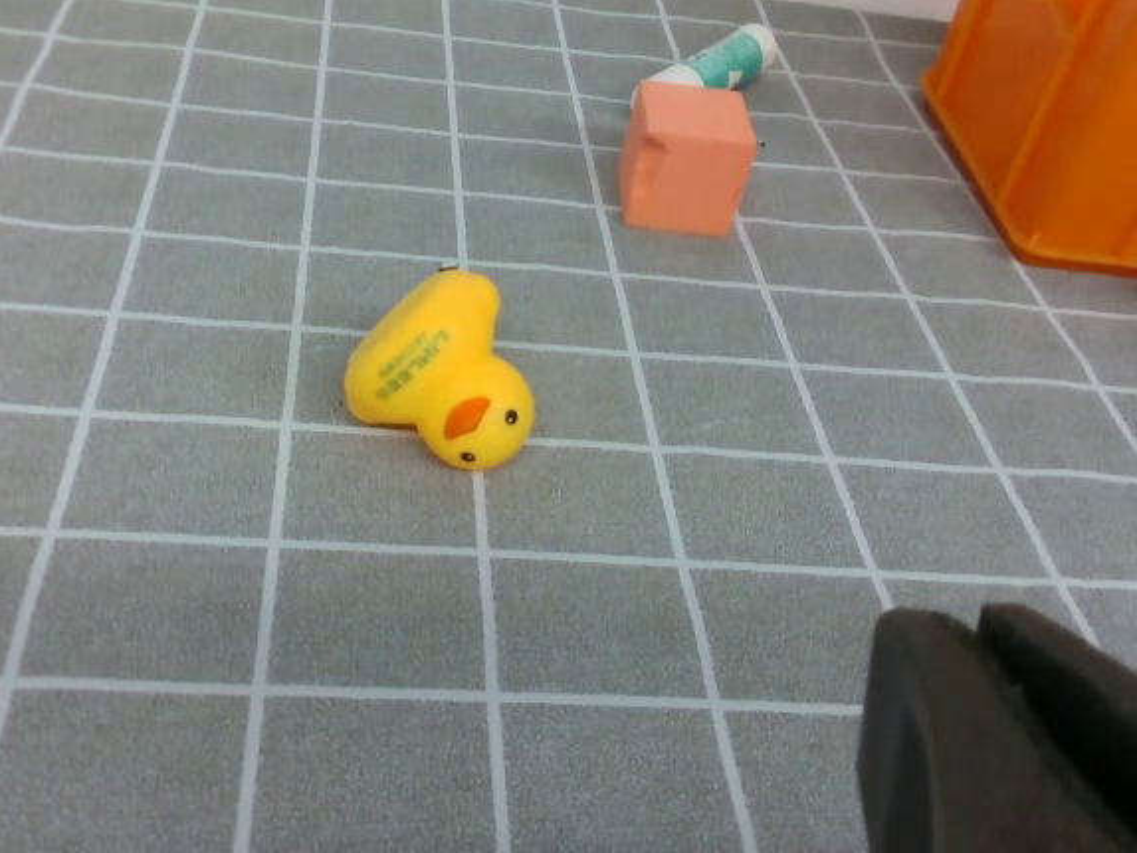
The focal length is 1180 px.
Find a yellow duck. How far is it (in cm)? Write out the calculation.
Pixel: (440, 380)
Opposite edges: (376, 326), (533, 402)
Apparent size = √((533 - 376)² + (402 - 326)²) = 174 px
True size ≈ 4.5 cm
Distance = focal length · true size / apparent size = 1180 · 4.5 / 174 = 30.5 cm
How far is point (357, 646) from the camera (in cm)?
26.3
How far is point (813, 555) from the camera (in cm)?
30.1
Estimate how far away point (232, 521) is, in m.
0.285
